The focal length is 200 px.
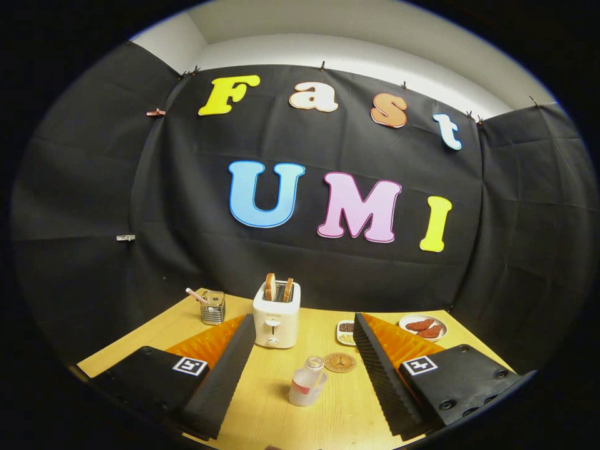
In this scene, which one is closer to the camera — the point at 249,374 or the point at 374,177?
the point at 249,374

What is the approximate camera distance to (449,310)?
0.874 m

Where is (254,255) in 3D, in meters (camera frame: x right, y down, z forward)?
(-0.189, 0.144, 0.815)

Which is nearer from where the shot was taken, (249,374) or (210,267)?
(249,374)

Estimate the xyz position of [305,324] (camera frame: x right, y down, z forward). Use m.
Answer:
(0.015, 0.387, 0.619)

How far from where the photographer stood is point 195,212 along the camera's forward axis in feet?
2.603

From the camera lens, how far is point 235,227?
2.644 ft

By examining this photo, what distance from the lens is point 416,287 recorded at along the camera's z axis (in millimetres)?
849

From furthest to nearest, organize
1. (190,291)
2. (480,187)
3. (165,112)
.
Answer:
(480,187)
(165,112)
(190,291)

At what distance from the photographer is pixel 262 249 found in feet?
2.677

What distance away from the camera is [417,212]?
0.831 m

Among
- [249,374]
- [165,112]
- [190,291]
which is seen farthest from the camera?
[165,112]

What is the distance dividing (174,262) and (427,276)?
1217mm

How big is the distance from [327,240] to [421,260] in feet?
1.585

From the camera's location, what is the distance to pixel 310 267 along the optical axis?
2.706 feet

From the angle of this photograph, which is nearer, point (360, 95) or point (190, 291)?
point (190, 291)

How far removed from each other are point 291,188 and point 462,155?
998 millimetres

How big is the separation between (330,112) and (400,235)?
28.27 inches

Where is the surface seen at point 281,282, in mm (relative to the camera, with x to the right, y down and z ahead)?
(-61, 211, 637)

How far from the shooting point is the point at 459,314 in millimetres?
833

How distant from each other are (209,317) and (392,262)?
77.4 cm

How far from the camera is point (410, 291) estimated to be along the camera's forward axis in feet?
2.784

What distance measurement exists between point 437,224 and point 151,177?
1413 mm
